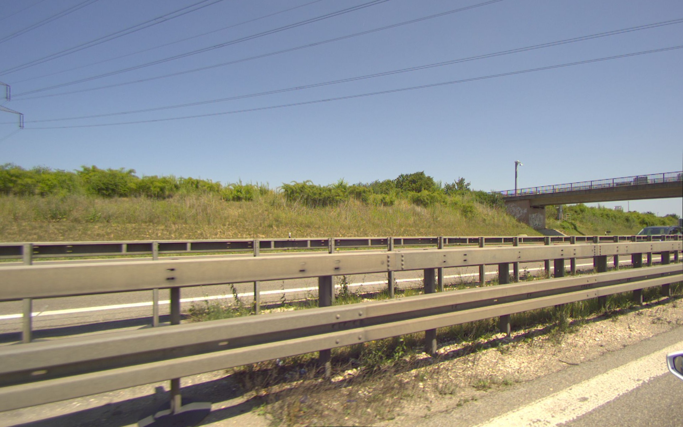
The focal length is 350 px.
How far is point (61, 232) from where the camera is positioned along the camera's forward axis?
21838 millimetres

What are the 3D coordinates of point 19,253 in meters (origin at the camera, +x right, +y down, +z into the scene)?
(-3.84, 0.42, 4.15)

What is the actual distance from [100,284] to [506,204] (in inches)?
2356

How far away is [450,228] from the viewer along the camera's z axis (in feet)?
132

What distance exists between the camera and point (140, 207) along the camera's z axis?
26190mm

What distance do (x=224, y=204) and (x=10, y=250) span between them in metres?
27.3

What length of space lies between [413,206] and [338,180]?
10.1 meters

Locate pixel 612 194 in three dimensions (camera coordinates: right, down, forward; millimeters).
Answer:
(33572, -2546, 43810)

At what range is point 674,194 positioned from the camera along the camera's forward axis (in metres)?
40.4

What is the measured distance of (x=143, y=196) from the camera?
28030mm

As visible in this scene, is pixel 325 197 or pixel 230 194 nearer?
pixel 230 194

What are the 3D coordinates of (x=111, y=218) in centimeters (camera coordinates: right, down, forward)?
(-1620, 16, 2437)

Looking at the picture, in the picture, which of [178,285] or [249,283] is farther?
[249,283]

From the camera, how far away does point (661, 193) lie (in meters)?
39.7

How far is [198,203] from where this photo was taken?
96.0ft

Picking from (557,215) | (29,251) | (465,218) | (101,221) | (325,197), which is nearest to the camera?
(29,251)

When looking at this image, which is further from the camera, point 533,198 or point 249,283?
point 533,198

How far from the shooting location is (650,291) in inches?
266

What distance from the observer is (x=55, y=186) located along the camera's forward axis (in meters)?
25.0

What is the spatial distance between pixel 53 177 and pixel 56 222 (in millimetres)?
5363

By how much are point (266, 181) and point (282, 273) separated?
112ft

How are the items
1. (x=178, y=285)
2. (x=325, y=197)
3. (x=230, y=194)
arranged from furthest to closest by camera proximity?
1. (x=325, y=197)
2. (x=230, y=194)
3. (x=178, y=285)

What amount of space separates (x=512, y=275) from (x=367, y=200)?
31.1 m
